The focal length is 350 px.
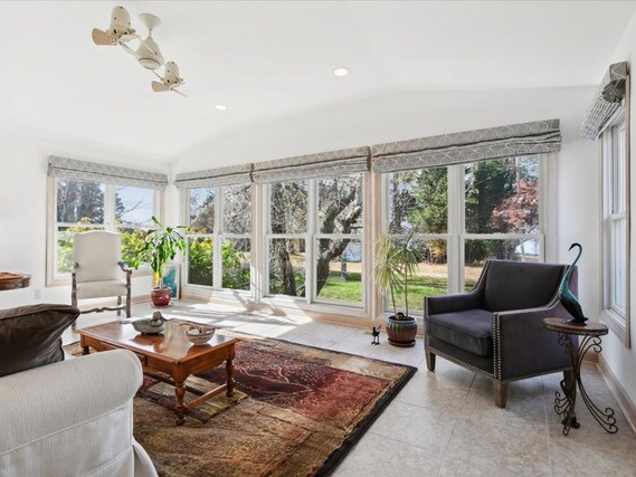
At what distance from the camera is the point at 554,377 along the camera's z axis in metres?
2.86

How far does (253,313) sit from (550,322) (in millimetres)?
3697

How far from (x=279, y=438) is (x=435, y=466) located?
2.68 feet

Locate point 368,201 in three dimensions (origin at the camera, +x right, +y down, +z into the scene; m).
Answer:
(0.60, -0.45, 4.27)

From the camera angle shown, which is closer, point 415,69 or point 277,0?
point 277,0

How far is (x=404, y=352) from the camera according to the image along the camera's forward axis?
134 inches

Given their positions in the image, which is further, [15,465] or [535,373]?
[535,373]

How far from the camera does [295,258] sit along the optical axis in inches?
195

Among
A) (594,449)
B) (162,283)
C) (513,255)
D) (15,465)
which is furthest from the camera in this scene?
(162,283)

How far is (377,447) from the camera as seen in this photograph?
192 cm

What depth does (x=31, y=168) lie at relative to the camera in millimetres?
4426

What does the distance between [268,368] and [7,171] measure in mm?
4093

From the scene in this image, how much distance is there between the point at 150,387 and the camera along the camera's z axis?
2568 millimetres

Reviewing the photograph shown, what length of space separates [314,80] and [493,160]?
202 cm

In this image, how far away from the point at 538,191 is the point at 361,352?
2.33 meters

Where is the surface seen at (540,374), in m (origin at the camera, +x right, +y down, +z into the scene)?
(1.46, 0.90, 2.37)

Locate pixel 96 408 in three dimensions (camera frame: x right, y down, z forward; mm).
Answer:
(-738, 566, 1152)

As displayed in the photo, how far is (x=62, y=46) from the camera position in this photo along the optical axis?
9.74 feet

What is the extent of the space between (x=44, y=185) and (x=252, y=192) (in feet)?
8.91

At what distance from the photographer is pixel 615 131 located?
9.45ft

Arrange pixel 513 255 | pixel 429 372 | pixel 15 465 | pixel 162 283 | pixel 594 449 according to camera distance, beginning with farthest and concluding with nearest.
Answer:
1. pixel 162 283
2. pixel 513 255
3. pixel 429 372
4. pixel 594 449
5. pixel 15 465

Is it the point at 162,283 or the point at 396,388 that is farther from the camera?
the point at 162,283

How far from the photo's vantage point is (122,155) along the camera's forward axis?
5.41 meters
